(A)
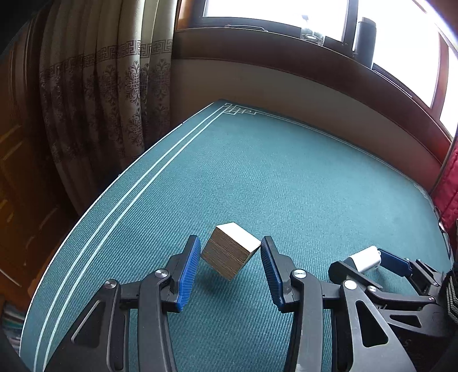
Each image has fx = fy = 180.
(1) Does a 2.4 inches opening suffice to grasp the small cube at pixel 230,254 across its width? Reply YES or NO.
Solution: YES
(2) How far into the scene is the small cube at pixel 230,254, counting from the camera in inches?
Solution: 4.5 inches
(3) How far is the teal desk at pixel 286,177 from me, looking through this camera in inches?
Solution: 9.1 inches
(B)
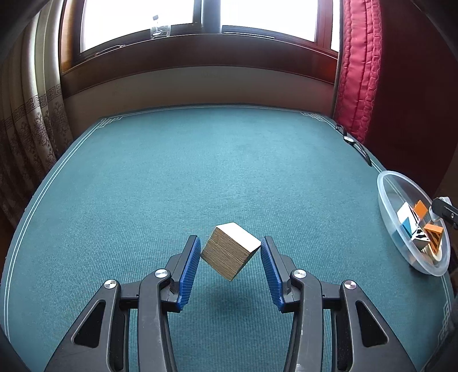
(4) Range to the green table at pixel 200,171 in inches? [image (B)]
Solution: 9.7 inches
